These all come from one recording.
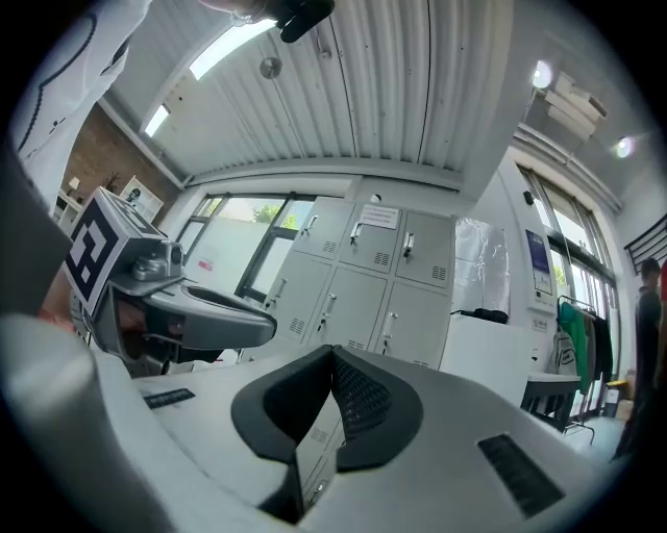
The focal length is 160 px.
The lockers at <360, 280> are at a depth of 74.6 centimeters.
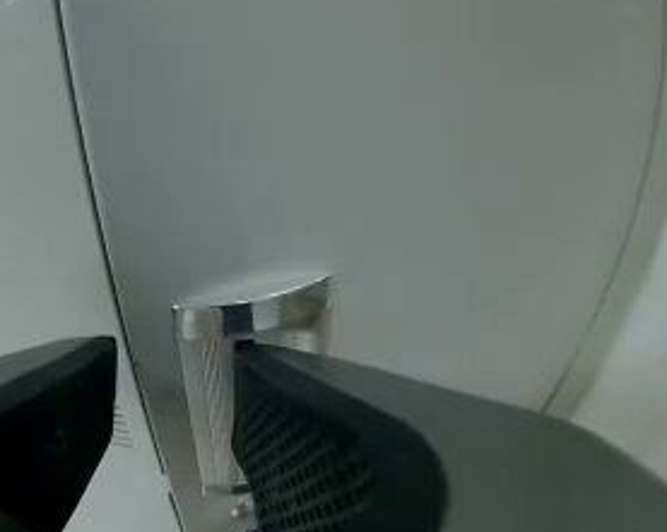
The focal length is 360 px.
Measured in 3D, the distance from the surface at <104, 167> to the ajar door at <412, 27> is 14.3 centimeters.
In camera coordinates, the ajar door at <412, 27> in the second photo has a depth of 13.3 centimeters.
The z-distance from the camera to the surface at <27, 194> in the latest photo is 13.1 centimeters.
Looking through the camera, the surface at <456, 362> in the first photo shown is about 46.6 centimeters away.
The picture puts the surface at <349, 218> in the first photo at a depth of 90.6 centimeters.
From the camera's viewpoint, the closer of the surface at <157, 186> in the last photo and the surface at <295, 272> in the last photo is the surface at <157, 186> in the last photo.
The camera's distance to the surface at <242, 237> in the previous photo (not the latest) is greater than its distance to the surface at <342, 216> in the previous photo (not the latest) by 123.2 centimeters.
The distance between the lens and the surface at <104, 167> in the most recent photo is 13.1 centimeters.
